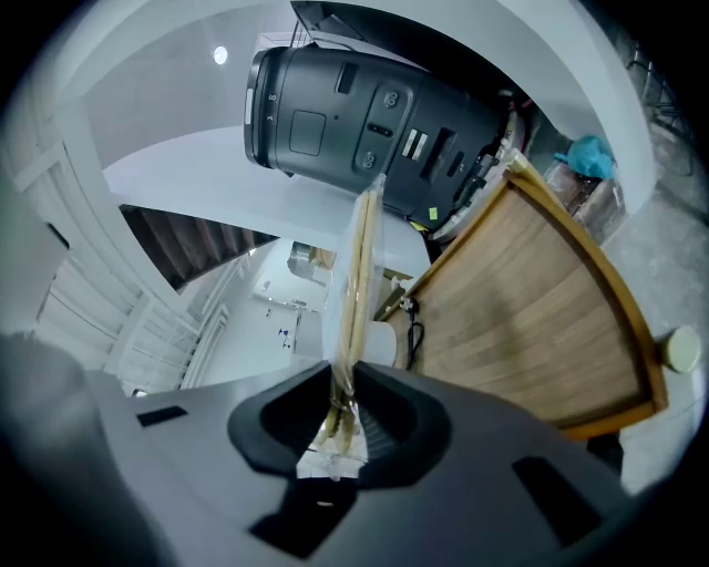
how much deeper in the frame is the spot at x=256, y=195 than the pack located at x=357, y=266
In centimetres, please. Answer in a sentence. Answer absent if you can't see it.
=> The spot at x=256, y=195 sits 58.2 centimeters further back.
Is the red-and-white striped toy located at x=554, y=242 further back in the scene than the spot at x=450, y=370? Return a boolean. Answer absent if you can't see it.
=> absent
